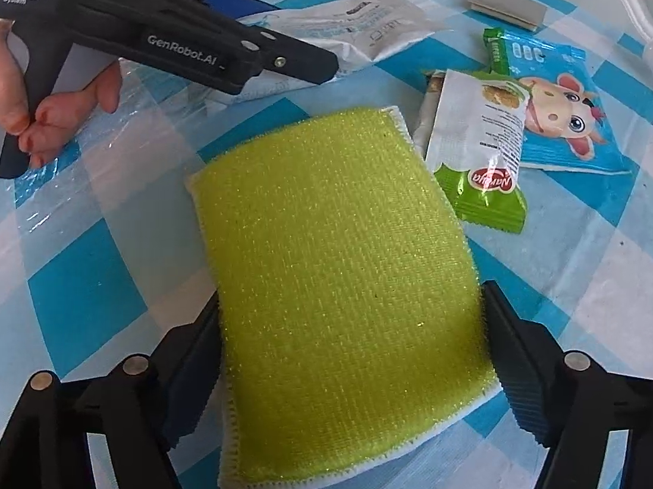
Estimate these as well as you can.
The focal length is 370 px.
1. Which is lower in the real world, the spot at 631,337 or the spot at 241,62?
spot at 631,337
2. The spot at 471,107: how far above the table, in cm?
2.5
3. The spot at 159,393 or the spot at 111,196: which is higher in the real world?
spot at 159,393
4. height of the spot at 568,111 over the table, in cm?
1.6
